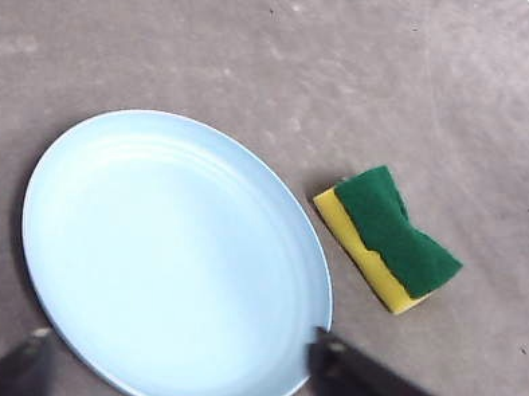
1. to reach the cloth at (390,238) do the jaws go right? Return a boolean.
True
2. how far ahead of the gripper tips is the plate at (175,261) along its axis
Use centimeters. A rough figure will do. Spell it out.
Twenty-three centimetres
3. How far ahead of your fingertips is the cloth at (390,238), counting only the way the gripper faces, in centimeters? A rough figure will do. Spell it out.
Thirty centimetres
